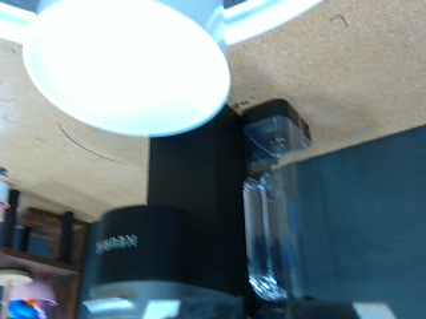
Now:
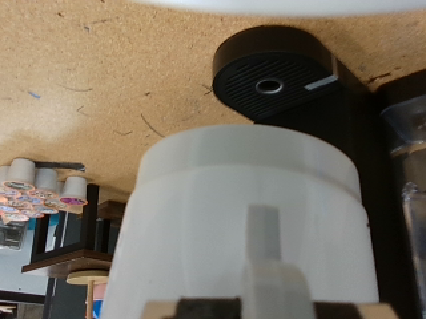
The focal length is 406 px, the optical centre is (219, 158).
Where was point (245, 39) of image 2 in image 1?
hidden
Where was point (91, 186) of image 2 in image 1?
[13, 192]
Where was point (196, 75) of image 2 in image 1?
hidden
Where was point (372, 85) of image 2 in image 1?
[237, 109]
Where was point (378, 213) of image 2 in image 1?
[229, 197]
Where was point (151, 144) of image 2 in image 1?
[66, 150]
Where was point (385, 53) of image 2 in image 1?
[240, 86]
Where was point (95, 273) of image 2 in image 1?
[14, 272]
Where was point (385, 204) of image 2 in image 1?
[236, 192]
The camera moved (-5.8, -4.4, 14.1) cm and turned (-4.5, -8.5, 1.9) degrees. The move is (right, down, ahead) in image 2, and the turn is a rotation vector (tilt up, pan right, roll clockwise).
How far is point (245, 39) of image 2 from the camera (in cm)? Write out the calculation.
Match in image 1: hidden, so can't triangulate
Depth ≈ 37.9 cm
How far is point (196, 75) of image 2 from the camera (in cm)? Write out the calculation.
Match in image 1: hidden, so can't triangulate
Depth ≈ 45.2 cm
